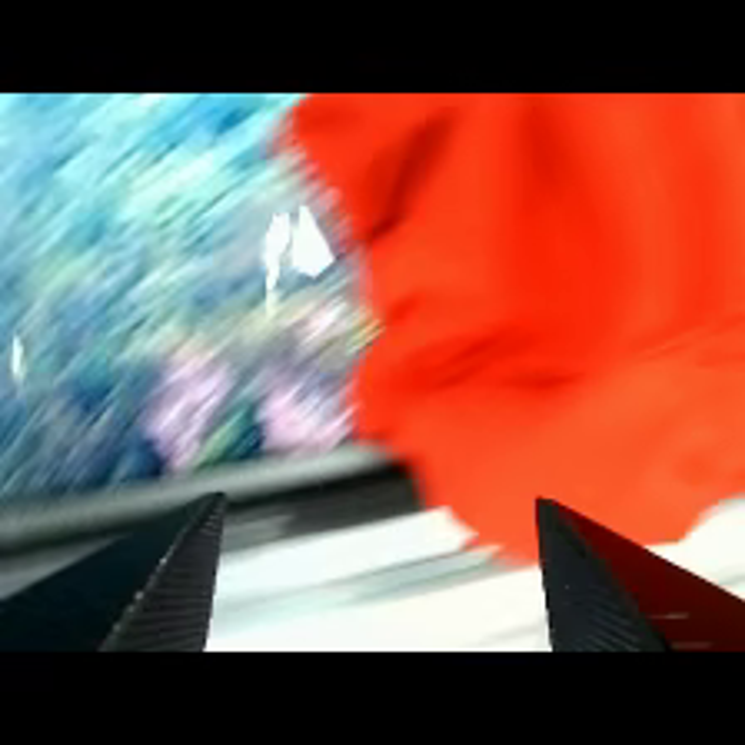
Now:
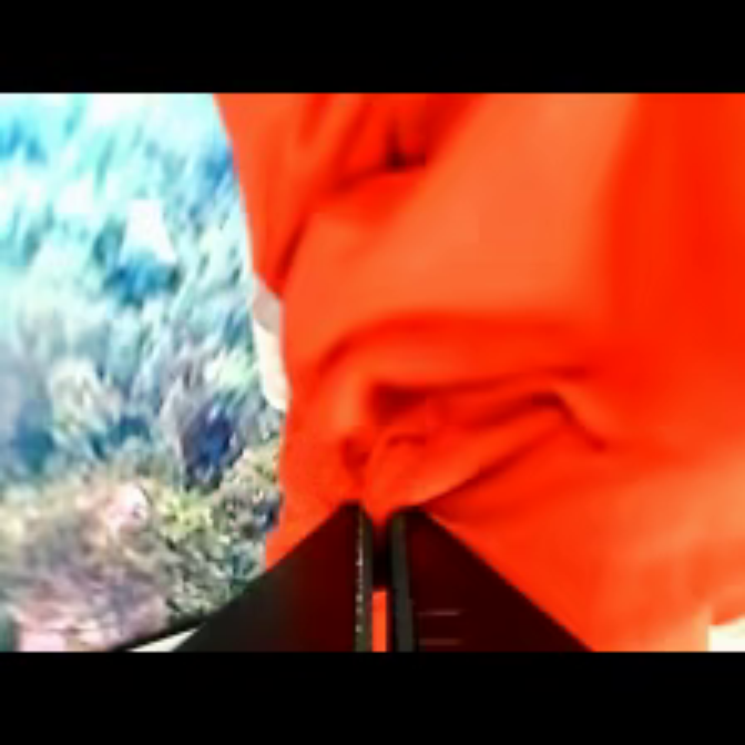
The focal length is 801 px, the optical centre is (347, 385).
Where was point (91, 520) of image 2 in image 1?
[292, 324]
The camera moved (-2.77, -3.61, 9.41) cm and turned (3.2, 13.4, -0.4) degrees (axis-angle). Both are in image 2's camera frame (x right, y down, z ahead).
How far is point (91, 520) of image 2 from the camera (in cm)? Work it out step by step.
In image 1: (292, 324)
Lens distortion: small
Corrected for the turn = (292, 324) rotated by (-3.2, -13.4, 0.4) degrees = (98, 366)
Parallax in y = 366 - 520 = -154 px
Pixels from centre = 366 - 385 = -19 px
Depth = (focal length × move down - pixels from centre × move ahead) / parallax = (801 × (-3.61) - (-19) × 9.41) / (-154) = (-2891.61 - (-178.79)) / (-154) = -2712.82 / (-154) = 17.6 cm
